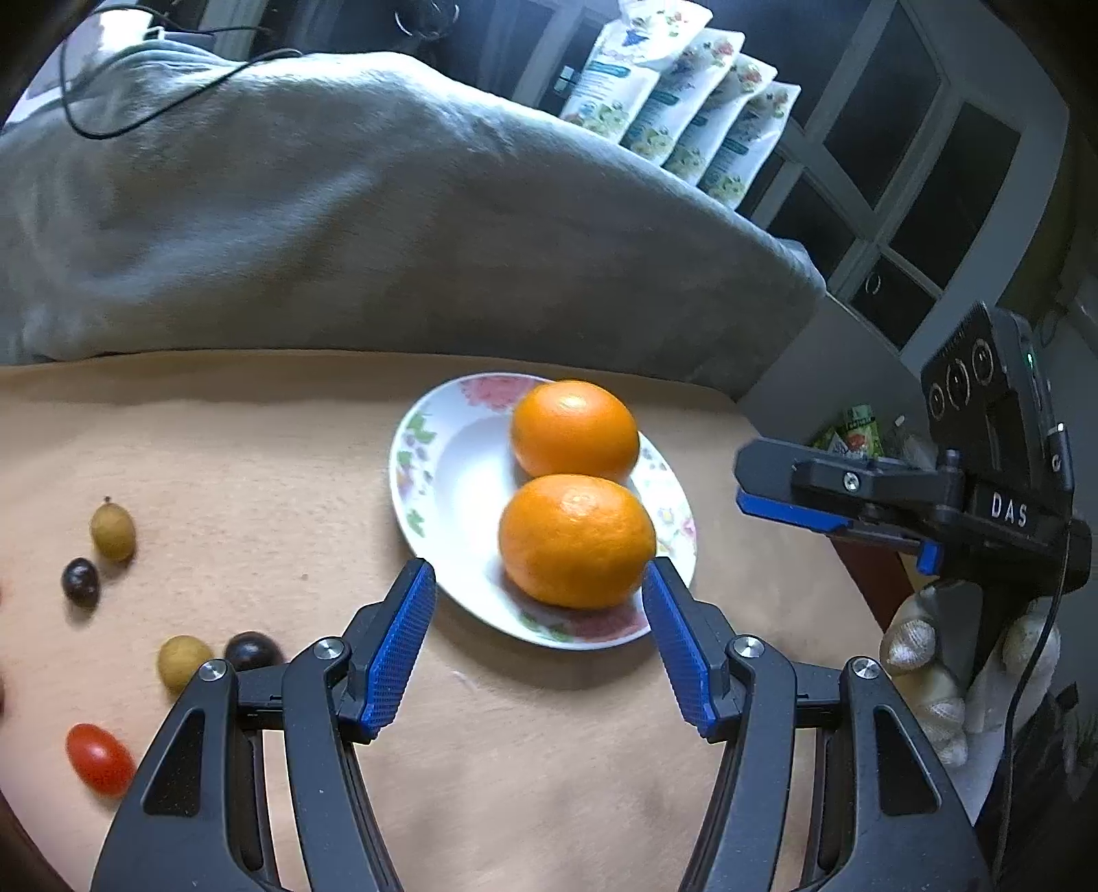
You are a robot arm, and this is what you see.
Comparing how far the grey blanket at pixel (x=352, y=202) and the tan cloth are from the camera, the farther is the grey blanket.
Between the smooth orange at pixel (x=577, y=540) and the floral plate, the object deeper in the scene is the floral plate.
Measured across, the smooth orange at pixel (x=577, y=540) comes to 7 cm.
